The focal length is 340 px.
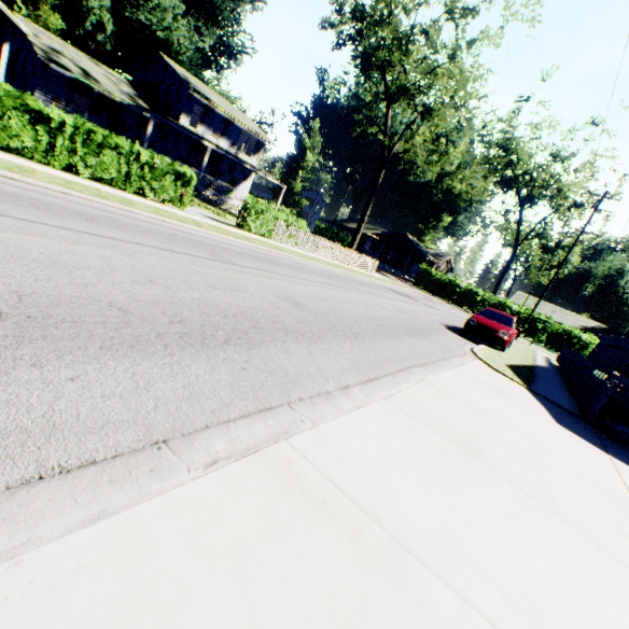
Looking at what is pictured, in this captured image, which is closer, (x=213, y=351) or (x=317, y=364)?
(x=213, y=351)

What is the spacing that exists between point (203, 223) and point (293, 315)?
885 centimetres

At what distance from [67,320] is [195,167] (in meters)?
34.8

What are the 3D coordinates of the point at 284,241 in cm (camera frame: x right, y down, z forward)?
(-181, -439, 2089)

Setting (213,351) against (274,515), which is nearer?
(274,515)

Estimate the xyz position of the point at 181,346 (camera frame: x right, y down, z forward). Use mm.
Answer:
(-1412, 339, 3610)

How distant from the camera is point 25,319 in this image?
288 cm

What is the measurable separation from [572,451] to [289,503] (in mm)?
6035

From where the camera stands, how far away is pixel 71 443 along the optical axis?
1.95 meters

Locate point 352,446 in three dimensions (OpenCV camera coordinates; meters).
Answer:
(0.35, 1.22, 3.17)

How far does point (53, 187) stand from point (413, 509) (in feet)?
33.3

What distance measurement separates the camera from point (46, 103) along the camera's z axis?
905 inches

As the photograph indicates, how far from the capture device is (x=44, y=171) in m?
9.57

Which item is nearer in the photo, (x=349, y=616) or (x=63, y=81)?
(x=349, y=616)

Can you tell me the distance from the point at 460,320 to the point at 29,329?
24.8 metres

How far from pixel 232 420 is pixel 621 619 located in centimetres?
322

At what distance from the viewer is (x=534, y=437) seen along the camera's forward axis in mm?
5739

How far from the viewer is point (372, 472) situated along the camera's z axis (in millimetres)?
2918

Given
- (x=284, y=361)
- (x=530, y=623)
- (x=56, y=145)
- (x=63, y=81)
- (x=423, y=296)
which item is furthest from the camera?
(x=423, y=296)

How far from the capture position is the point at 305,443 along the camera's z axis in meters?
2.90

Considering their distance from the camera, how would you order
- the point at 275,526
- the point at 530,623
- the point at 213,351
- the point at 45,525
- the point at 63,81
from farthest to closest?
the point at 63,81
the point at 213,351
the point at 530,623
the point at 275,526
the point at 45,525

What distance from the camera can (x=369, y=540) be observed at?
2206 mm

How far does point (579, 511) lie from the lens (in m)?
3.94
